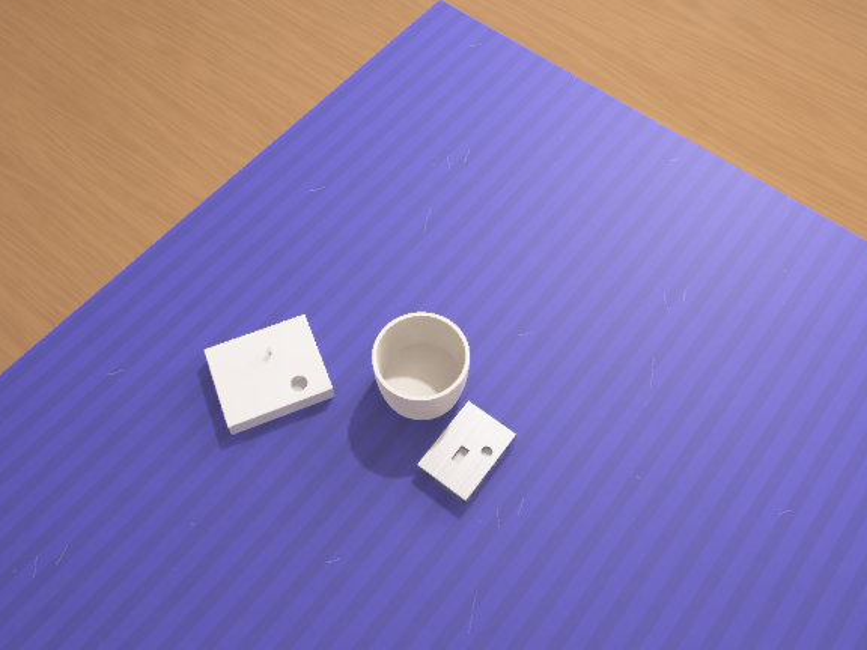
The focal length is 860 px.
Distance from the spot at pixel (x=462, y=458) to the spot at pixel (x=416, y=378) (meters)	0.078 metres
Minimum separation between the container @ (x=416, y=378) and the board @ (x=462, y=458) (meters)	0.007 metres
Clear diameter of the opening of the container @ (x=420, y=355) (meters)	0.070 metres
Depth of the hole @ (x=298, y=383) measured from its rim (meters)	0.008 metres
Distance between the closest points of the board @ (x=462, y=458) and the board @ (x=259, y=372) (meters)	0.093 metres
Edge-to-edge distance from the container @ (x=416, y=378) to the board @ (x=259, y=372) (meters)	0.036 metres
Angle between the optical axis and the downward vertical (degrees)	28°
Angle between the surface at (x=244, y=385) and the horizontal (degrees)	0°
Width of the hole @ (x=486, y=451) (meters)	0.009 metres
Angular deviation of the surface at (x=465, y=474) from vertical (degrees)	90°
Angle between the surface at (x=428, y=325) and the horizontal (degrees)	88°
